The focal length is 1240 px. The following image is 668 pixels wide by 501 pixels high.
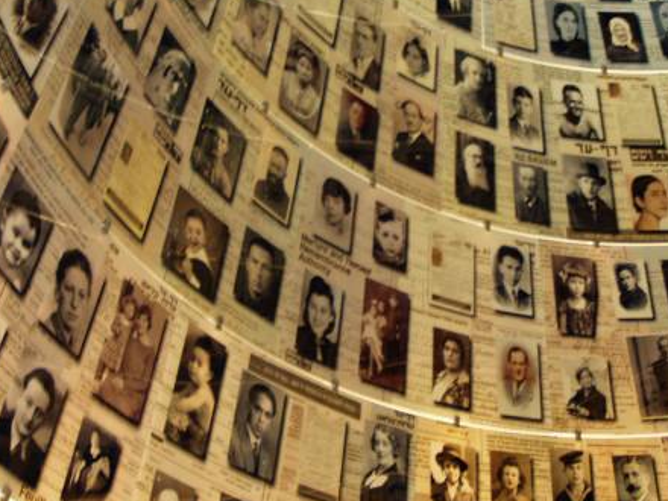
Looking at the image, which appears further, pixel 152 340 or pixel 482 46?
pixel 482 46

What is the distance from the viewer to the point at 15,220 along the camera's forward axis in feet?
31.8

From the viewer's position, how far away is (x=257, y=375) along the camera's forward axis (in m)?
11.9

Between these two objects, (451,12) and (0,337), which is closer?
(0,337)

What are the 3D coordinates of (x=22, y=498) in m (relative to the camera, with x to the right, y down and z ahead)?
(-2.26, 1.80, 9.19)

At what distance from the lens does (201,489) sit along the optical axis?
10.9m

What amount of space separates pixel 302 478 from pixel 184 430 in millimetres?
1487

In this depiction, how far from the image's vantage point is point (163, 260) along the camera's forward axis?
11410mm

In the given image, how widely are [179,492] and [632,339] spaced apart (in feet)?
20.9

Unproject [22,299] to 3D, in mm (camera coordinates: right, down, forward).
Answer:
(-2368, 372, 9596)

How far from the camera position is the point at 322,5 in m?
14.8

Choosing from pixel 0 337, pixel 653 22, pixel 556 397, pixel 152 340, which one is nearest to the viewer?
pixel 0 337

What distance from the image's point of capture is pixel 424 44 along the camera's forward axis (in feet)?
52.1

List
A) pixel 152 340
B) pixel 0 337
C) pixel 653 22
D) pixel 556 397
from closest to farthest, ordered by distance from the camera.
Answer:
pixel 0 337 → pixel 152 340 → pixel 556 397 → pixel 653 22

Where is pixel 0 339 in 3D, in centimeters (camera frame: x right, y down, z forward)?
(-245, 65, 929)

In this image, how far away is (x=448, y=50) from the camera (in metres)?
16.1

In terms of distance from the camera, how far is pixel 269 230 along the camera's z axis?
12845 millimetres

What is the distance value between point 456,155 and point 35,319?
6972 millimetres

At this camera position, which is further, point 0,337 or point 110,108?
point 110,108

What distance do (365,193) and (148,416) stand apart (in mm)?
4476

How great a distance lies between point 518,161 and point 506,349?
2.73 meters

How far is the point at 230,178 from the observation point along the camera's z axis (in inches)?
496

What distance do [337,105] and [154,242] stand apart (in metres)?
3.82
